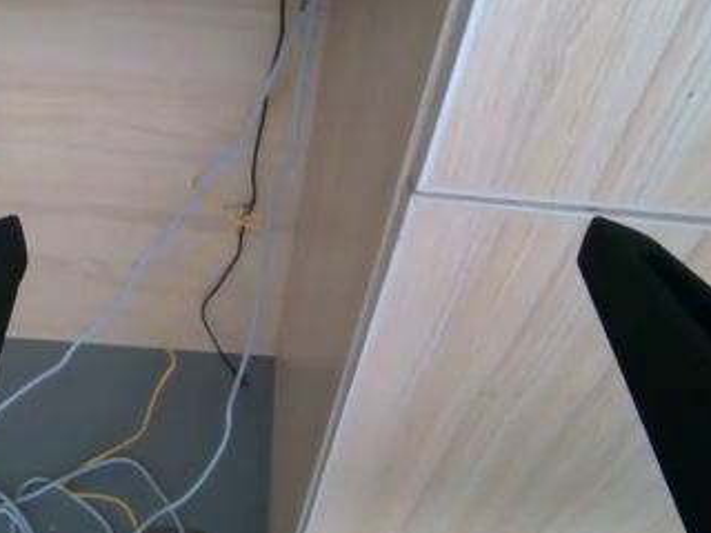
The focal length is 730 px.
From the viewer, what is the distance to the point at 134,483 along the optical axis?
103.7 cm

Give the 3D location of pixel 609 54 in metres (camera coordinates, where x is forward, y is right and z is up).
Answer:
(0.332, 0.104, 0.088)

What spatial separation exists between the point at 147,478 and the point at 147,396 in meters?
0.132

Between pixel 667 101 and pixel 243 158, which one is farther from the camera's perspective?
pixel 243 158

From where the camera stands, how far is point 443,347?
0.473 meters

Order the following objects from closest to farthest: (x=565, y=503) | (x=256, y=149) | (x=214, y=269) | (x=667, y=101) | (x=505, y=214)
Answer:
(x=667, y=101)
(x=505, y=214)
(x=565, y=503)
(x=256, y=149)
(x=214, y=269)

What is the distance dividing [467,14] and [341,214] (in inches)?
11.36

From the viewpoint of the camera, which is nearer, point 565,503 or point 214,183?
point 565,503

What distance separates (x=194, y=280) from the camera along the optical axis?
3.554 feet

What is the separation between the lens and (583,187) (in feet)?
1.262

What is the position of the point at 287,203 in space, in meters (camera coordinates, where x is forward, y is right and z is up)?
(0.974, -0.091, 0.080)

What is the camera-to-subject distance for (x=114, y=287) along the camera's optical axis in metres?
1.090

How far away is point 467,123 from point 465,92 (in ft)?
0.055

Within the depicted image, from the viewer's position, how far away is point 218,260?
1.058 metres

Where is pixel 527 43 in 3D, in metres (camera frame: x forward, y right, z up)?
(0.325, 0.070, 0.092)

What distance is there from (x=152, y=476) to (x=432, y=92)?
85.4cm

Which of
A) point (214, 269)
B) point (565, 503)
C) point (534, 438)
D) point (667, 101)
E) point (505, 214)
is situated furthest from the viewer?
point (214, 269)

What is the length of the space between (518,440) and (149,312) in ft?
2.364

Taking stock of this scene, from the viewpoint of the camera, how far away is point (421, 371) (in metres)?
0.490

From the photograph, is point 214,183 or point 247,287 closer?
point 214,183

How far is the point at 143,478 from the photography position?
3.423ft

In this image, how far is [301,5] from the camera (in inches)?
30.56

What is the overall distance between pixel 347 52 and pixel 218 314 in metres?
0.604
